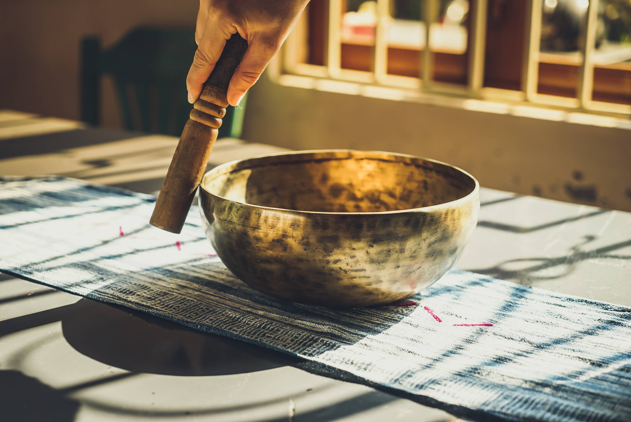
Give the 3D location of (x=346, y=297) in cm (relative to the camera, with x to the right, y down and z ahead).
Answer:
(3, 8, 52)

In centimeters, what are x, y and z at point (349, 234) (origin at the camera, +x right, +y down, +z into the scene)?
(3, 2, 49)

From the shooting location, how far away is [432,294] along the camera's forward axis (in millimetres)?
618

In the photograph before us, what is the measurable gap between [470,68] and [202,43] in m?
1.76

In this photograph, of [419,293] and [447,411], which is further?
[419,293]

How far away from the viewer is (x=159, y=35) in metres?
2.48

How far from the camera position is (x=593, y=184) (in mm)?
1922

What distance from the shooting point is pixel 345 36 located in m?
2.57

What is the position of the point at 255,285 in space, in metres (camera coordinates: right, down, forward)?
(-0.06, 0.07, 0.55)

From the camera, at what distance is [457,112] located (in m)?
2.15

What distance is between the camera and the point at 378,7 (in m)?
2.33

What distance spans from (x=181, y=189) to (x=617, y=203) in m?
1.68

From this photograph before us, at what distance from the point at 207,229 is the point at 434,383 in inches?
9.9

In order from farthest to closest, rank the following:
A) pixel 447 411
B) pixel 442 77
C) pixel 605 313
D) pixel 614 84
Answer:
1. pixel 442 77
2. pixel 614 84
3. pixel 605 313
4. pixel 447 411

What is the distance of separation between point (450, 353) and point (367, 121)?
197 cm

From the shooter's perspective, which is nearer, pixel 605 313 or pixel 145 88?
pixel 605 313

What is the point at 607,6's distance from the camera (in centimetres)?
193

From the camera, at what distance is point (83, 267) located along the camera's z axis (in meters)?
0.68

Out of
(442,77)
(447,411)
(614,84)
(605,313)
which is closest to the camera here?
(447,411)

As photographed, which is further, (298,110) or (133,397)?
(298,110)

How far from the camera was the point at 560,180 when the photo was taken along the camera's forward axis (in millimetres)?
1997

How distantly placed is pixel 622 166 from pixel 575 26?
1.72ft

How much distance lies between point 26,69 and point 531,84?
110 inches
